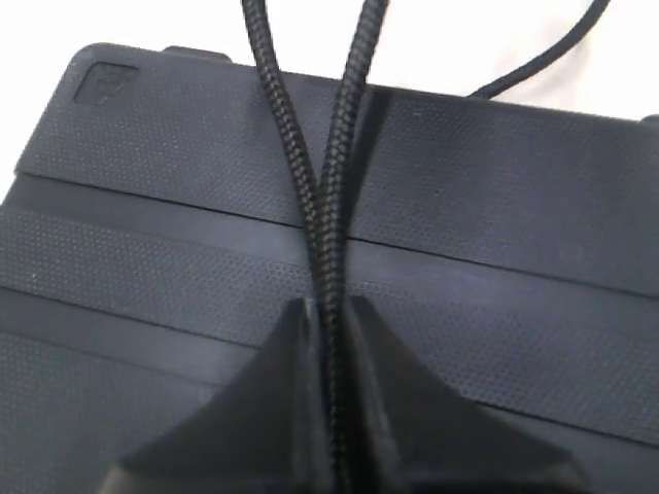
The image puts the black case at <154, 226> at a depth of 136mm.
The spot at pixel <480, 435> sits 61mm from the camera.
The distance between the lens and the spot at pixel <607, 392> is 112mm.
The spot at pixel <56, 380> sits 123mm from the camera.
The camera sees the spot at pixel <223, 111> at a depth of 149mm.
